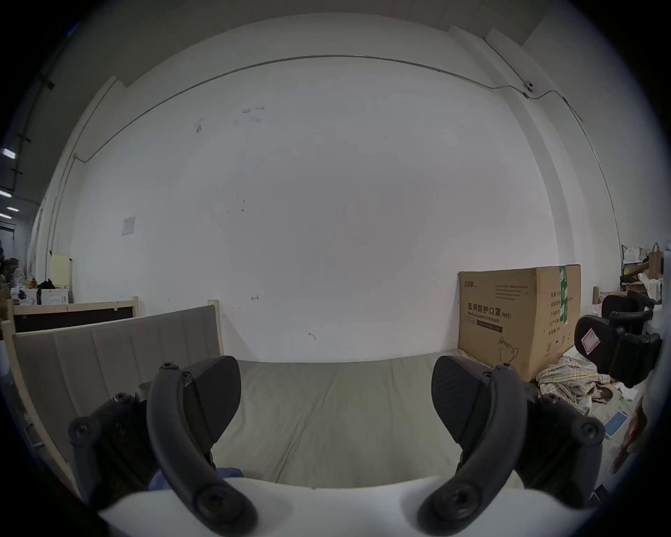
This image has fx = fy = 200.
Question: Distance of point x=289, y=281 from the lens (centimeters)? Round it.
Answer: about 111 cm

Question: how far away is point x=168, y=244 from the camera in this shot
Give it in centimeters. Round it.
Answer: about 111 cm

Question: distance from point x=497, y=258 to point x=289, y=281 (centimeters)? Round it.
Answer: about 141 cm

Question: What's the distance between point x=324, y=104 and point x=168, y=244 (centimeters)? Round it.
Answer: about 156 cm

